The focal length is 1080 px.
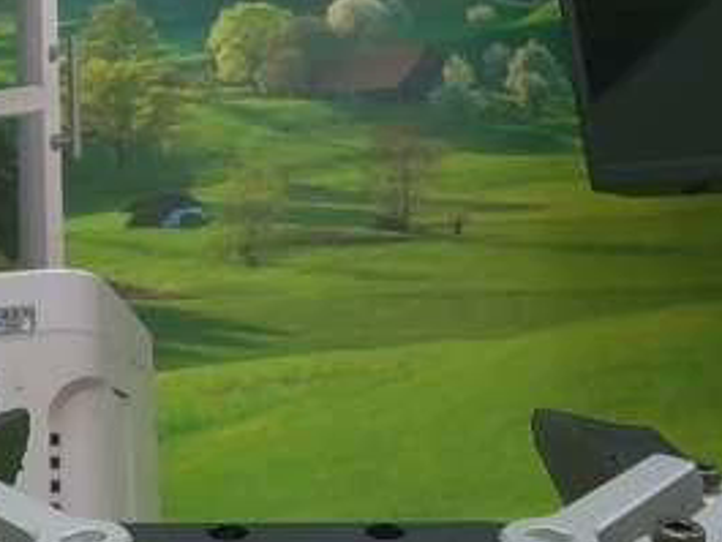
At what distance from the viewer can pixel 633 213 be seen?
122.1cm

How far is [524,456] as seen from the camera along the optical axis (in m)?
1.164

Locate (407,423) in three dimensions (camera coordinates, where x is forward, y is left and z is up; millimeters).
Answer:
(1167, -46, -160)

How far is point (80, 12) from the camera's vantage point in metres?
1.253

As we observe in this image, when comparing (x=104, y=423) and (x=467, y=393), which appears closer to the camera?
(x=104, y=423)

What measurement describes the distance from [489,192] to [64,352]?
2.196 ft

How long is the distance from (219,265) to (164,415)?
174 millimetres

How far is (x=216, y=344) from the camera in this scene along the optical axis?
1177mm

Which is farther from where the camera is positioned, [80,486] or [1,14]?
[1,14]

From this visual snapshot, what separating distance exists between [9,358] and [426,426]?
0.602 m

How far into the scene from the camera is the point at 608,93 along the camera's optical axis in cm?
96.5

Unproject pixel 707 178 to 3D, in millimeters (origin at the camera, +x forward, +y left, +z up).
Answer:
(963, -295, 82)

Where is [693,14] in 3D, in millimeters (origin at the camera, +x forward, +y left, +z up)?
(985, -295, 230)

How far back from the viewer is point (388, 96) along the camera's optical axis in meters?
1.242

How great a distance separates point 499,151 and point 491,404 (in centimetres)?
28.2

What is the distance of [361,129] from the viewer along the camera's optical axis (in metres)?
1.232

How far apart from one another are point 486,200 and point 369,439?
29.5cm

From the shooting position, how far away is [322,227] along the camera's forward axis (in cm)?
120.7

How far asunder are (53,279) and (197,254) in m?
0.536

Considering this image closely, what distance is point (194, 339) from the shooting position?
3.862 ft
